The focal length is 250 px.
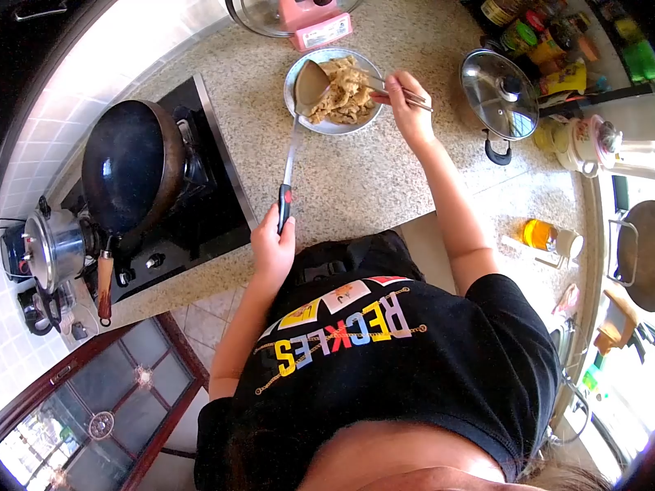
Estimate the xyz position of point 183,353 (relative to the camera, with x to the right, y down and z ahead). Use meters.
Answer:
(-1.080, 0.830, 1.567)

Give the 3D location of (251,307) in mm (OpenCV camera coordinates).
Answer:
(-115, 95, 365)

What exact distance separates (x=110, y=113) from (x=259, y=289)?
0.49 metres

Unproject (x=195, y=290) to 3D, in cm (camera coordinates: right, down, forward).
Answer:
(-34.8, 12.2, 59.5)

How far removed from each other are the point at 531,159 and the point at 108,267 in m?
1.02

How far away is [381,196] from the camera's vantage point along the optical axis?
517 mm

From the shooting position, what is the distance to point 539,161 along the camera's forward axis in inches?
18.85

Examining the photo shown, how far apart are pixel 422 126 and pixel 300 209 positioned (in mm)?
307

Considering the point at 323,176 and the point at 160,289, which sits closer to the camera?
the point at 323,176

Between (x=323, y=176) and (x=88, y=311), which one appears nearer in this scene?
(x=323, y=176)

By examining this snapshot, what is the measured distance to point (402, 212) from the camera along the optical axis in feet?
1.71

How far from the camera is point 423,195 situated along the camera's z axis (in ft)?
1.68

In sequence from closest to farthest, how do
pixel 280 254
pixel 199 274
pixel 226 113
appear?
1. pixel 280 254
2. pixel 226 113
3. pixel 199 274

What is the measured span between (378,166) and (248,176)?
0.28 m

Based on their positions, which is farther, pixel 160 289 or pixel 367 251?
pixel 160 289

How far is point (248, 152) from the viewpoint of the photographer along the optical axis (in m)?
0.51

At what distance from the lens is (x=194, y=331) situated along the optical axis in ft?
5.39

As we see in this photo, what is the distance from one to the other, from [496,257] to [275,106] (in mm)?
642

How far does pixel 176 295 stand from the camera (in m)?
0.60

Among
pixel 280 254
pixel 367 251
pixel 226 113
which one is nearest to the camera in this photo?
pixel 280 254

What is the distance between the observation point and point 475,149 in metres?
0.49

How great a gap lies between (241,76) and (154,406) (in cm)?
179.8

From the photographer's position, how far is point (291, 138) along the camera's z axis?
48.9 cm
